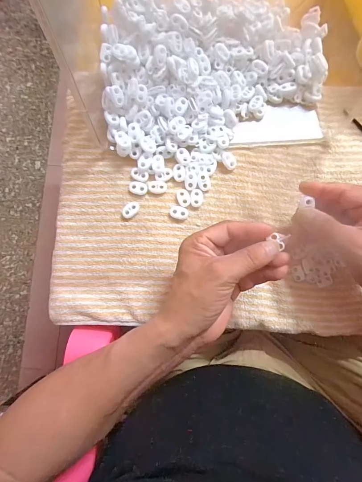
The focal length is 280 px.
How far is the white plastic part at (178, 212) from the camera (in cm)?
34.8
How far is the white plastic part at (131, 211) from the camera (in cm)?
34.8
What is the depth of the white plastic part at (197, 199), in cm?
35.0
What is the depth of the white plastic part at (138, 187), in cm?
35.2
